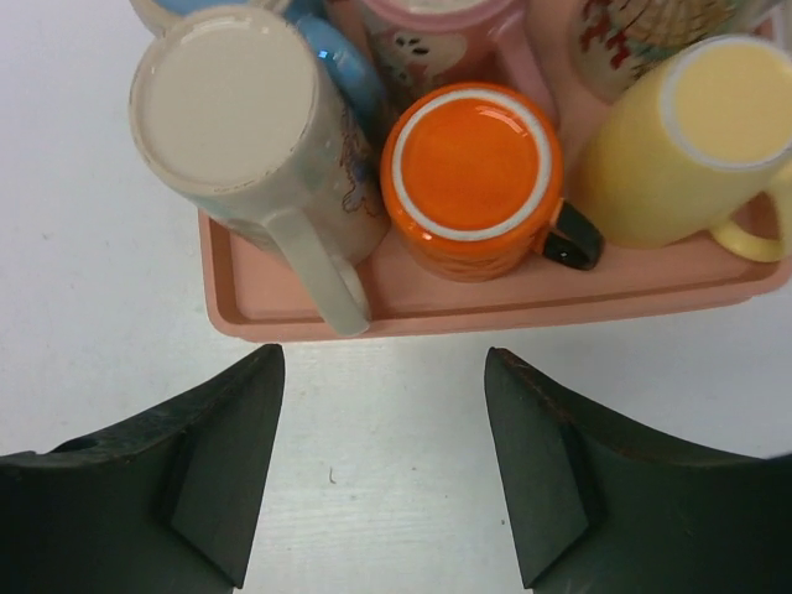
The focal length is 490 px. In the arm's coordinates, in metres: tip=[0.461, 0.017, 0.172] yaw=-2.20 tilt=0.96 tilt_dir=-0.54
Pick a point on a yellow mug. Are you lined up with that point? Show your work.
Yellow mug: at (694, 141)
Going straight down, the gripper lands at: (420, 346)
Offset right in the picture ≈ 0.115 m
Offset up in the picture ≈ 0.081 m
Picture right, in the arm's axes = (cos(yaw), sin(yaw)) = (cos(-2.20), sin(-2.20)) = (-0.589, -0.808)
Picture up, in the arm's axes = (-sin(yaw), cos(yaw)) = (0.808, -0.589)
Move = offset right * picture right + offset up * picture up = 0.115 * (-0.589, -0.808) + 0.081 * (0.808, -0.589) = (-0.002, -0.141) m
Goal = tip + move = (0.461, 0.017) + (-0.002, -0.141) = (0.459, -0.124) m
Length of the move = sqrt((-0.002)^2 + (-0.141)^2) = 0.141 m
Lined up (within 0.02 m)? 0.141 >= 0.02, so no
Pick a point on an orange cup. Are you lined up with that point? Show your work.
Orange cup: at (472, 173)
Going straight down, the gripper lands at: (420, 346)
Offset right in the picture ≈ 0.030 m
Offset up in the picture ≈ 0.079 m
Picture right, in the arm's axes = (cos(yaw), sin(yaw)) = (cos(-2.20), sin(-2.20)) = (-0.589, -0.808)
Picture up, in the arm's axes = (-sin(yaw), cos(yaw)) = (0.808, -0.589)
Move = offset right * picture right + offset up * picture up = 0.030 * (-0.589, -0.808) + 0.079 * (0.808, -0.589) = (0.046, -0.071) m
Goal = tip + move = (0.461, 0.017) + (0.046, -0.071) = (0.507, -0.054) m
Length of the move = sqrt(0.046^2 + (-0.071)^2) = 0.085 m
Lined up (within 0.02 m)? 0.085 >= 0.02, so no
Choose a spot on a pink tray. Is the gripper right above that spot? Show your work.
Pink tray: at (256, 302)
Going straight down, the gripper lands at: (420, 346)
Offset right in the picture ≈ -0.104 m
Offset up in the picture ≈ 0.027 m
Picture right, in the arm's axes = (cos(yaw), sin(yaw)) = (cos(-2.20), sin(-2.20)) = (-0.589, -0.808)
Picture up, in the arm's axes = (-sin(yaw), cos(yaw)) = (0.808, -0.589)
Move = offset right * picture right + offset up * picture up = -0.104 * (-0.589, -0.808) + 0.027 * (0.808, -0.589) = (0.083, 0.068) m
Goal = tip + move = (0.461, 0.017) + (0.083, 0.068) = (0.544, 0.085) m
Length of the move = sqrt(0.083^2 + 0.068^2) = 0.107 m
Lined up (within 0.02 m)? 0.107 >= 0.02, so no
